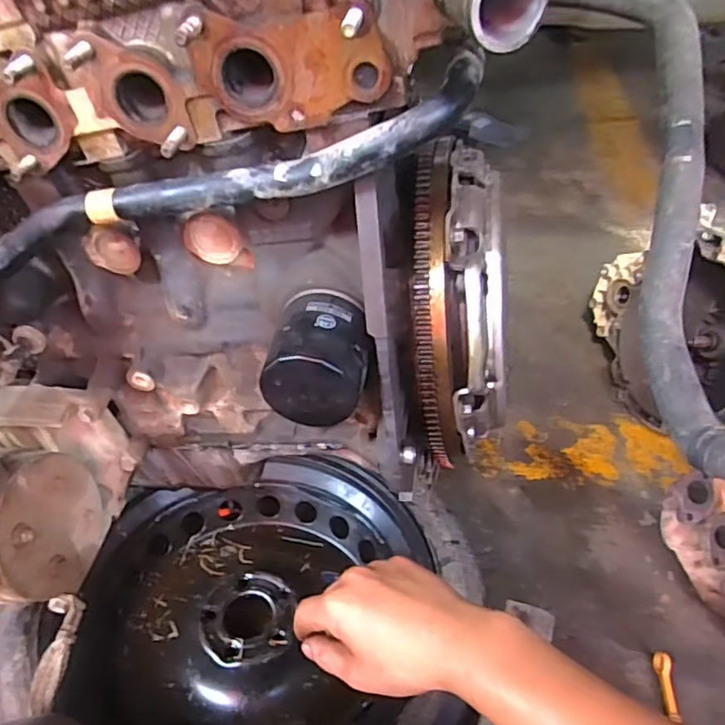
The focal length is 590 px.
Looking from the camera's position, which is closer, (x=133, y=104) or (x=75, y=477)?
(x=133, y=104)

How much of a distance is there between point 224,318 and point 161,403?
108 mm

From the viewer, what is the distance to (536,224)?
1.827 meters

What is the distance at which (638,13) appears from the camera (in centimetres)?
47.3

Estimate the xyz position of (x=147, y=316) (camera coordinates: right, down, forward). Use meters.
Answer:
(-0.178, -0.035, 0.491)

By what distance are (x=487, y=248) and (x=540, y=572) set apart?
27.18 inches

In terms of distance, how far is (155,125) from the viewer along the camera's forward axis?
38.5 centimetres

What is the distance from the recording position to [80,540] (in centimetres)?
47.7

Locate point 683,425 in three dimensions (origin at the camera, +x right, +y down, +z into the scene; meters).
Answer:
(0.183, 0.038, 0.342)

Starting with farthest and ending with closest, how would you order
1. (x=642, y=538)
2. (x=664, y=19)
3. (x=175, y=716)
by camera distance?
1. (x=642, y=538)
2. (x=175, y=716)
3. (x=664, y=19)

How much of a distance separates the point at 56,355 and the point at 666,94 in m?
0.510

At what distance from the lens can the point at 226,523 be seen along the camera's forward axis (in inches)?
38.74

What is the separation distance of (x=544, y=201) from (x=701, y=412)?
1.812 m

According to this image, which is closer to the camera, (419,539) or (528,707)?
(528,707)

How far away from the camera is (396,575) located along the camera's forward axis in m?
0.388

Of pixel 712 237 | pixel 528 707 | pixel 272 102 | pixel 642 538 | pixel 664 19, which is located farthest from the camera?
pixel 712 237

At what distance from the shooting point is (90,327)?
497 mm

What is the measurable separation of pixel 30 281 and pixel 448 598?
16.11 inches

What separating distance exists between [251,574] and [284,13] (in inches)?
29.18

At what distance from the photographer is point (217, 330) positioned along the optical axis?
18.86 inches

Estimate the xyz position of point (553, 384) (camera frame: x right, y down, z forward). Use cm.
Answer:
(41.1, 5.4, 130.2)

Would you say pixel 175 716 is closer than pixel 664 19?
No

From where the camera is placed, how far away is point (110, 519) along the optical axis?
20.70 inches
